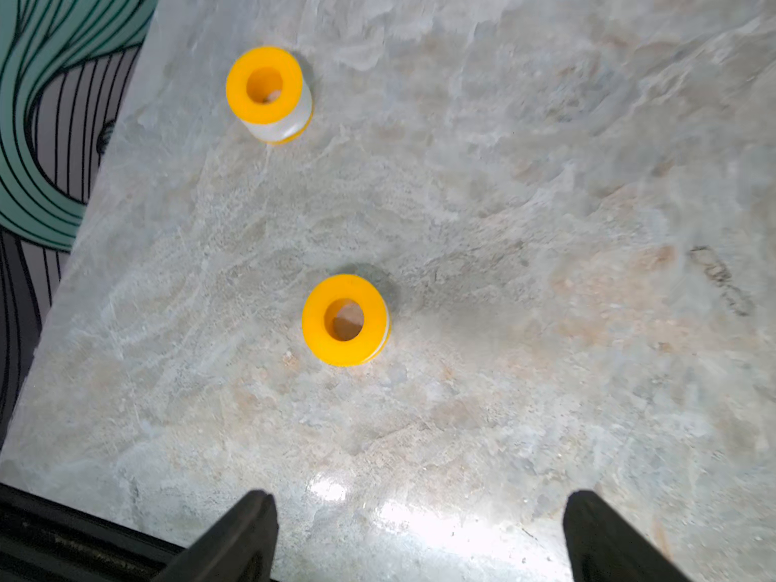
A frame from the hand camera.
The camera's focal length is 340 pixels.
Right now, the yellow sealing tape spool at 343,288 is 0.176 m from the gripper tips.
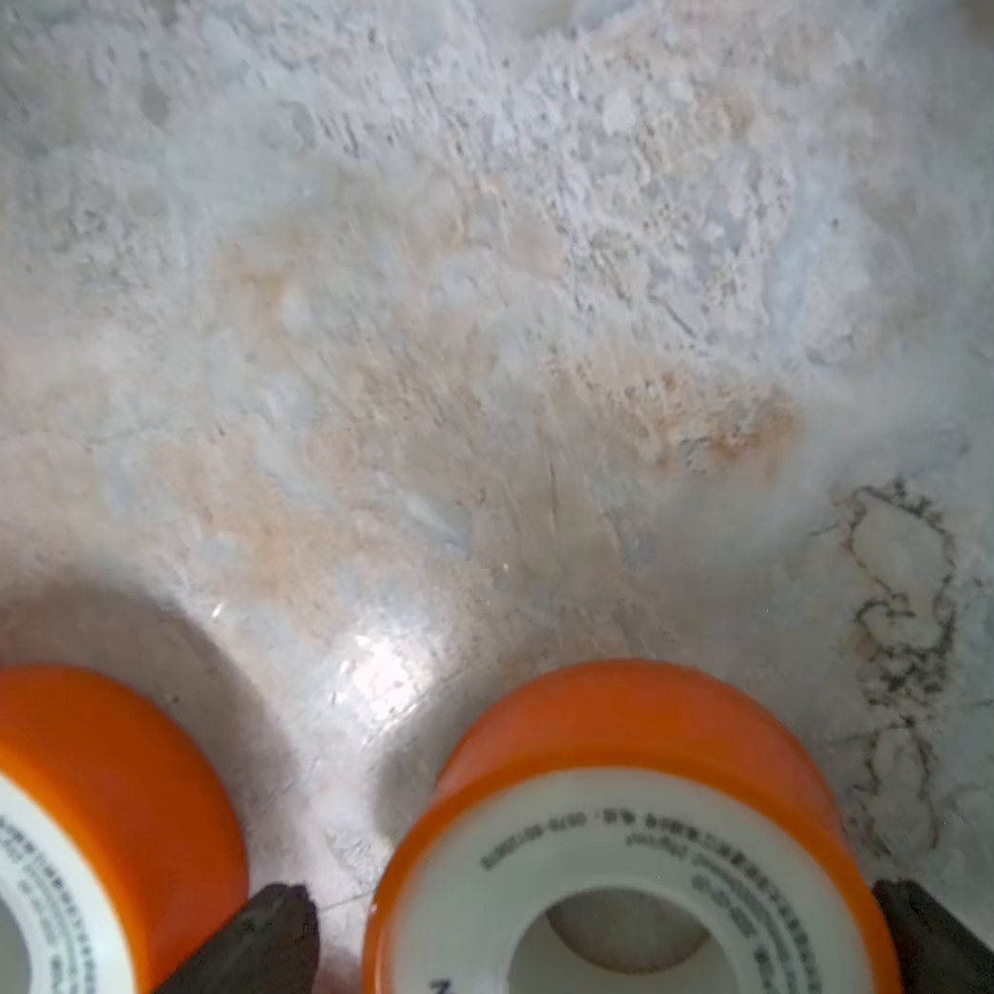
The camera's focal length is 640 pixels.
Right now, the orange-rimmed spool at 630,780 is 0.032 m from the gripper tips.
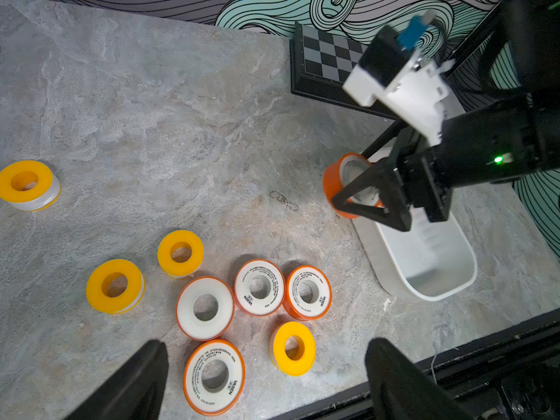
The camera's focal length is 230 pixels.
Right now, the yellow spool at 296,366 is 0.244 m from the gripper tips.
